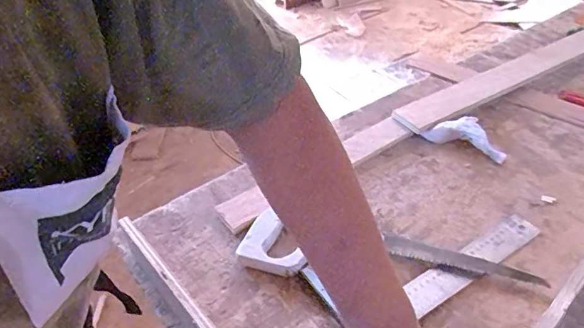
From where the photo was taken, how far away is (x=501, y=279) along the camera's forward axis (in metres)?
0.535

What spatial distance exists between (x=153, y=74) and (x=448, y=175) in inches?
19.98

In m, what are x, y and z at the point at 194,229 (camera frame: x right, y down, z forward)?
(-0.132, 0.089, 0.610)

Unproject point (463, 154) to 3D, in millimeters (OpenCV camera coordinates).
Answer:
(273, -15, 715)

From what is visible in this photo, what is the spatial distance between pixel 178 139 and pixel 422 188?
1547 millimetres

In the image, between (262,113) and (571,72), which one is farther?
(571,72)

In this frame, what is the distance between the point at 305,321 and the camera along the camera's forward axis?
1.634ft

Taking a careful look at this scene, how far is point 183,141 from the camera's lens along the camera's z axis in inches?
79.92

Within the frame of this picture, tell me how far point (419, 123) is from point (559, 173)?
221 mm

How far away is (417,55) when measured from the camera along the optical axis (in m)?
2.743

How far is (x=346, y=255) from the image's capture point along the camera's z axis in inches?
14.36

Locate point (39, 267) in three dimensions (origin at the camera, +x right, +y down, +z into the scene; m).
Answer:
(-0.158, 0.065, 0.282)

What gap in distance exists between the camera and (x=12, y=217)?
0.240m

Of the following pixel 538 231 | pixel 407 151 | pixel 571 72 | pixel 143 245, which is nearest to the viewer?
pixel 143 245

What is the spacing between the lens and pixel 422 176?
0.683 meters

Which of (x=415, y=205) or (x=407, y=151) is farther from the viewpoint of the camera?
(x=407, y=151)

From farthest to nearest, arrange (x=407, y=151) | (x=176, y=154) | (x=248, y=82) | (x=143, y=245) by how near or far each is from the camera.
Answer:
(x=176, y=154), (x=407, y=151), (x=143, y=245), (x=248, y=82)

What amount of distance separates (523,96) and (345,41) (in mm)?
2078

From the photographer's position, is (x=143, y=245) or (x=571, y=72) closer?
(x=143, y=245)

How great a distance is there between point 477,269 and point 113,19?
1.583 ft

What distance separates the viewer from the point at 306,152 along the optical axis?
1.211 ft

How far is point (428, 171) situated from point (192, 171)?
4.824ft

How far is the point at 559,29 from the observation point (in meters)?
1.047
